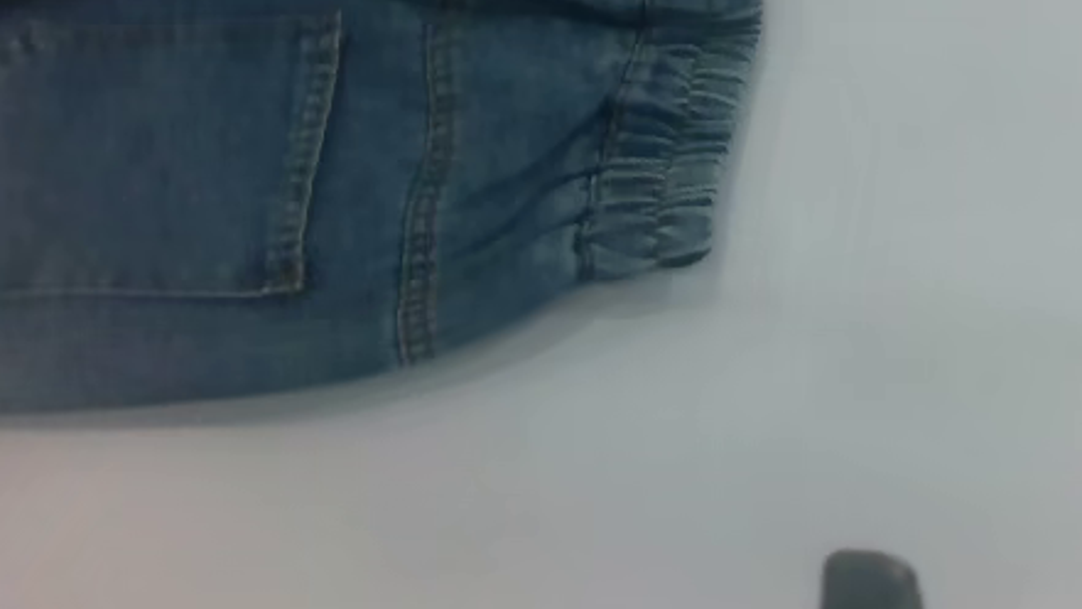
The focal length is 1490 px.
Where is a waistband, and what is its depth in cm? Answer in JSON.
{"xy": [693, 45], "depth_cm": 50.7}
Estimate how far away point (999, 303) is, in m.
0.464
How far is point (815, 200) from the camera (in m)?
0.483
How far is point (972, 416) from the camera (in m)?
0.443
